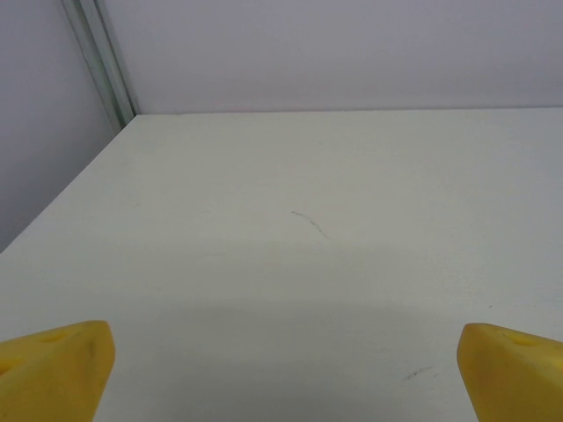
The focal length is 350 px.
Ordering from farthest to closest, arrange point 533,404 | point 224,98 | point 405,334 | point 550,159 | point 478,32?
point 224,98 → point 478,32 → point 550,159 → point 405,334 → point 533,404

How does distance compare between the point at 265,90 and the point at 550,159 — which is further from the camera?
the point at 265,90

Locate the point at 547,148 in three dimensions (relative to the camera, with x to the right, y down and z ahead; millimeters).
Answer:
(254, -59, 323)

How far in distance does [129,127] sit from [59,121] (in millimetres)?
75

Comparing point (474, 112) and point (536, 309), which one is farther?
point (474, 112)

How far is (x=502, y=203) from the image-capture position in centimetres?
26.9

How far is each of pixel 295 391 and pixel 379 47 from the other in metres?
0.383

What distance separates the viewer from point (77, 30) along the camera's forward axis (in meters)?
0.403

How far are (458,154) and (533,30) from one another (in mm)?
192

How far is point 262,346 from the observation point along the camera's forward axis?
7.56 inches

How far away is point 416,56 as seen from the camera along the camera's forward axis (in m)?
0.407

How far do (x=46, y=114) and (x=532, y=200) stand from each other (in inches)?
18.73

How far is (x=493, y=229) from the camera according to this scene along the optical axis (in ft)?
0.815

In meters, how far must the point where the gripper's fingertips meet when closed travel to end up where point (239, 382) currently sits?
0.103

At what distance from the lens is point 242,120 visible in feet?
1.359

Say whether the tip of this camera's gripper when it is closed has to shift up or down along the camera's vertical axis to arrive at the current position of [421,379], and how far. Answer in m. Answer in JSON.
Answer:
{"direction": "down", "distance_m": 0.050}

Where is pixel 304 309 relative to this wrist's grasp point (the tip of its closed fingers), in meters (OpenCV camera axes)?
(0.014, 0.025, 0.115)

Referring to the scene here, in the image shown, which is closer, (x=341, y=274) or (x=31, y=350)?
(x=31, y=350)

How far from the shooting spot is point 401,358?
18.1 centimetres

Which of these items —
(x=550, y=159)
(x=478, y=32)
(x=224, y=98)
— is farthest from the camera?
(x=224, y=98)

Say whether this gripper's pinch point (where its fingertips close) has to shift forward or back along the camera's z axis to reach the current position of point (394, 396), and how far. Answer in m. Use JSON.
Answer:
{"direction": "forward", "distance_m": 0.074}

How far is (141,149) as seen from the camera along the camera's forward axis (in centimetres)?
37.7

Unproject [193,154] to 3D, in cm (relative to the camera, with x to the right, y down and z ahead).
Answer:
(-9.0, -6.0, 36.2)

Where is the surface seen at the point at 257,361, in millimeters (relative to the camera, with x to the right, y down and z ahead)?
(-11, 81, 186)

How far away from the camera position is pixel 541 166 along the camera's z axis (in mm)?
301

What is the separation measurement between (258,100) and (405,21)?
0.197 m
